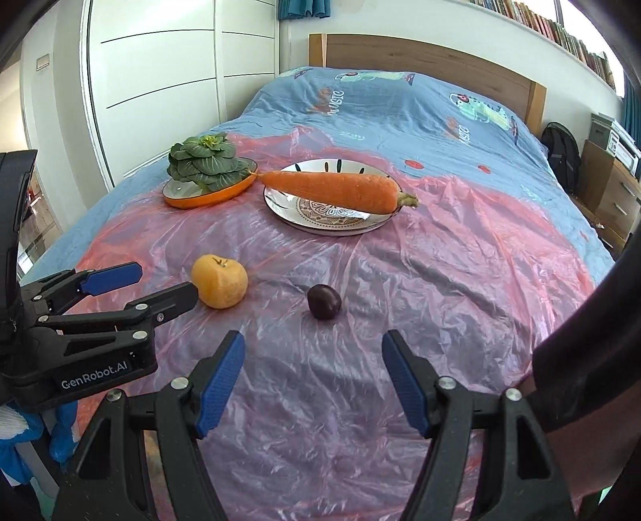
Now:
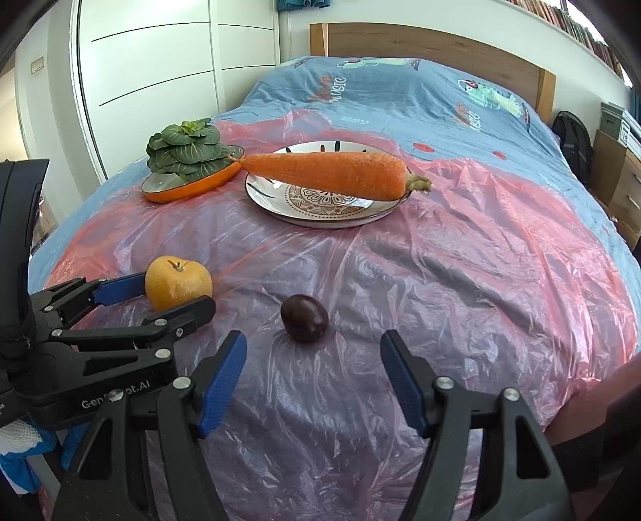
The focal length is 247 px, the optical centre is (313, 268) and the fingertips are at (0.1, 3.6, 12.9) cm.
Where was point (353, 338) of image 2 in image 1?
[360, 316]
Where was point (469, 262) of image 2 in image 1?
[445, 263]
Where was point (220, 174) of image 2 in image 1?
[239, 185]
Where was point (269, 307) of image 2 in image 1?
[295, 295]
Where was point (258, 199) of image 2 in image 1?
[276, 210]
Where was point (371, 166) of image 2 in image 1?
[370, 186]
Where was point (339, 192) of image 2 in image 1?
[343, 206]
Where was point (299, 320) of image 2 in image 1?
[321, 300]
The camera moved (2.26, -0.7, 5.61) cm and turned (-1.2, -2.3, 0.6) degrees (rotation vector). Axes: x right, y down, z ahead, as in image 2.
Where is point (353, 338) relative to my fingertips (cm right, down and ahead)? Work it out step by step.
Same point in image 1: (360, 316)
Lens distortion: small
Without the rotation = (360, 316) rotated by (1.2, 2.3, -0.6) degrees = (371, 310)
Shift in y = 310 − 338 = -28 px
Pixels from centre = 310 − 268 = 42 px
Depth = (focal length × move down − pixels from centre × move ahead) / shift = (247 × (-0.7) − 42 × 5.61) / (-28) = (-172.9 − 235.62) / (-28) = -408.52 / (-28) = 14.6 cm
Right of the camera ≈ 2.5 cm
Down from the camera ≈ 4.3 cm
From the fingertips = (right, down, depth) − fingertips = (2.5, 4.3, 14.6) − (0.1, 3.6, 12.9) = (2.4, 0.7, 1.7) cm
Between the fingers? maybe
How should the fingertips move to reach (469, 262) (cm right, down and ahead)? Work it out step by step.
Same point in image 1: (445, 263)
Lens distortion: too large to triangulate
Estimated depth ≈ 16.7 cm
Right of the camera ≈ 12.4 cm
Down from the camera ≈ -0.5 cm
From the fingertips = (right, down, depth) − fingertips = (12.4, -0.5, 16.7) − (0.1, 3.6, 12.9) = (12.3, -4.1, 3.8) cm
Between the fingers? no
